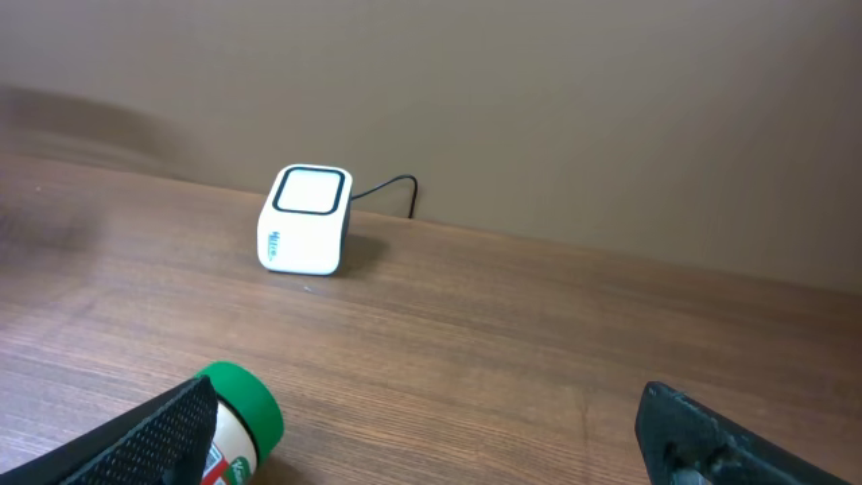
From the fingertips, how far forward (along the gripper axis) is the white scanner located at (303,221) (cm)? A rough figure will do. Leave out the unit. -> 36
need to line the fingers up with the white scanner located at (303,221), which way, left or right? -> left
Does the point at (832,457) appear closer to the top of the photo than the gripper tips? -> no
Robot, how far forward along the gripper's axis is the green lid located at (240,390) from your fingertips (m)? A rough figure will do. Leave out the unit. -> 0.12
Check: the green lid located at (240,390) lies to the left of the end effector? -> yes
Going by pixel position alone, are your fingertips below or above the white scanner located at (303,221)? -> below
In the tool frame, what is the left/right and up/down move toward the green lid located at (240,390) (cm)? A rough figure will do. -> left: 11, then down: 11
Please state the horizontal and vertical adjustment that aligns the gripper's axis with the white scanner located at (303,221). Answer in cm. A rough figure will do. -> left: 13, then down: 10
